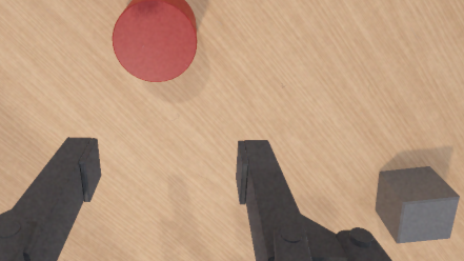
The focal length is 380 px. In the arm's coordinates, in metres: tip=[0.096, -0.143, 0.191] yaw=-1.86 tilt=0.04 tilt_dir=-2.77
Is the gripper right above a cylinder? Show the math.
Cylinder: at (156, 36)
Spot straight below the gripper: (177, 58)
Error right in the image ≈ -0.009 m
Error up in the image ≈ 0.022 m
Image right, in the arm's axes = (cos(yaw), sin(yaw)) = (cos(-1.86), sin(-1.86)) = (-0.285, -0.958)
Image up, in the arm's axes = (-sin(yaw), cos(yaw)) = (0.958, -0.285)
Move = error right × image right + error up × image up = -0.009 × (-0.285, -0.958) + 0.022 × (0.958, -0.285) = (0.024, 0.002) m
Goal = tip + move = (0.096, -0.143) + (0.024, 0.002) = (0.120, -0.141) m
Distance to move = √(0.024² + 0.002²) = 0.024 m
Lined up (within 0.02 m)? 0.024 ≥ 0.02, so no
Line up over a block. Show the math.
Block: at (416, 204)
Spot straight below the gripper: (177, 58)
Error right in the image ≈ 0.146 m
Error up in the image ≈ -0.080 m
Image right, in the arm's axes = (cos(yaw), sin(yaw)) = (cos(-1.86), sin(-1.86)) = (-0.285, -0.958)
Image up, in the arm's axes = (-sin(yaw), cos(yaw)) = (0.958, -0.285)
Move = error right × image right + error up × image up = 0.146 × (-0.285, -0.958) + (-0.080) × (0.958, -0.285) = (-0.118, -0.117) m
Goal = tip + move = (0.096, -0.143) + (-0.118, -0.117) = (-0.022, -0.260) m
Distance to move = √((-0.118)² + (-0.117)²) = 0.166 m
Lined up before moving (within 0.02 m)? 0.166 ≥ 0.02, so no
